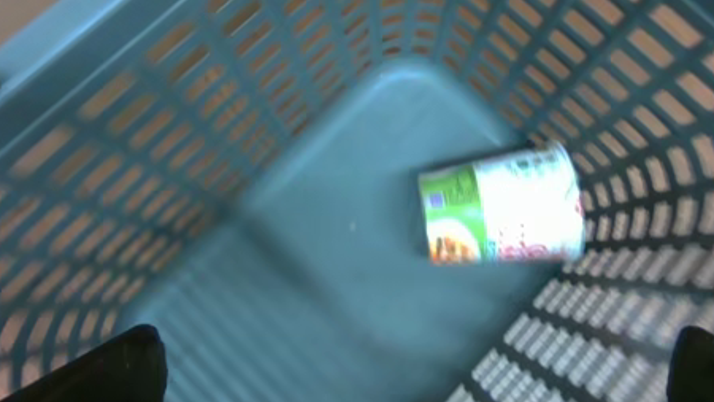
- farther one between the spot at <527, 189> and the spot at <13, 129>: The spot at <527, 189>
- Euclidean distance the spot at <13, 129> to the spot at <527, 189>: 295mm
- direct distance the spot at <416, 8>–the spot at <333, 129>: 126mm
- the spot at <416, 8> range from camera: 371mm
